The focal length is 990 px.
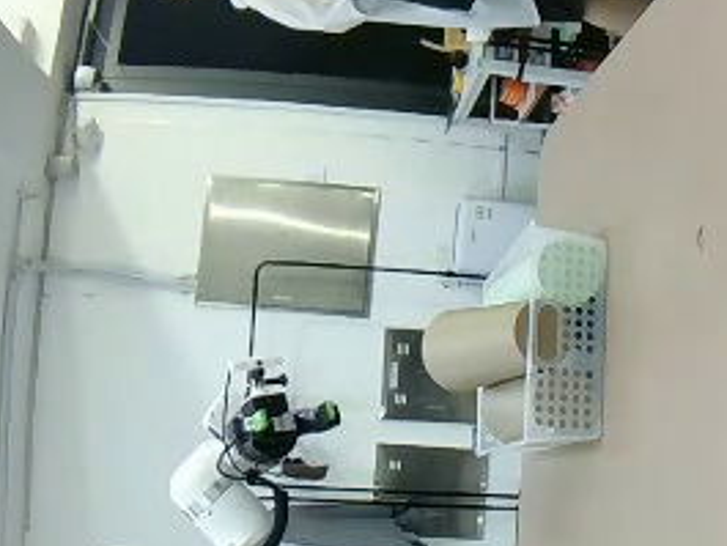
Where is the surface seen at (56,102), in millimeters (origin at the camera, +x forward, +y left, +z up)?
(4230, 1351, 775)

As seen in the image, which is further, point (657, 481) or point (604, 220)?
point (604, 220)

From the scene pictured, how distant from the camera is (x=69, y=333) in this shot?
4238mm

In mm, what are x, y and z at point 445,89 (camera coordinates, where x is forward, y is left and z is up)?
(4532, -360, 850)

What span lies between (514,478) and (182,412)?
147.2 centimetres

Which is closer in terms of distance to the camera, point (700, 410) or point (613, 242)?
point (700, 410)

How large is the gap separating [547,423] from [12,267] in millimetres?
3397

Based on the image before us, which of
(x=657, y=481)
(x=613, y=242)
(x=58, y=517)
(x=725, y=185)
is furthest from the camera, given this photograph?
(x=58, y=517)

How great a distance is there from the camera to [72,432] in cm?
416.7

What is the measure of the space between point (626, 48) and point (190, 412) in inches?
139.51

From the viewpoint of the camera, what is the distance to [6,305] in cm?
383.9

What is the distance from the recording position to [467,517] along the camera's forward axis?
165.30 inches

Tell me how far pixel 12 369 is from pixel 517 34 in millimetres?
2329

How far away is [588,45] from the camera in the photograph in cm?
319.1

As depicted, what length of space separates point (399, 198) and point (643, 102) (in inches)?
141.74

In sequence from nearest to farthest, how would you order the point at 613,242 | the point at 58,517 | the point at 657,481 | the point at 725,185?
the point at 725,185, the point at 657,481, the point at 613,242, the point at 58,517

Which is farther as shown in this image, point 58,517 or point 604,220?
point 58,517

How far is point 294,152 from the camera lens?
444.4 centimetres

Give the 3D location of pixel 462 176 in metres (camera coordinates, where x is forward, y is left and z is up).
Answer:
(4.460, -0.434, 0.436)

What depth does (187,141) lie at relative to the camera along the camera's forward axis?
174.20 inches

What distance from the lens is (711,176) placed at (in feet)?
2.178

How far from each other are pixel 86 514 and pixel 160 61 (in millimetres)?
2037

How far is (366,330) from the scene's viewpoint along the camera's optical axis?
4.325 meters
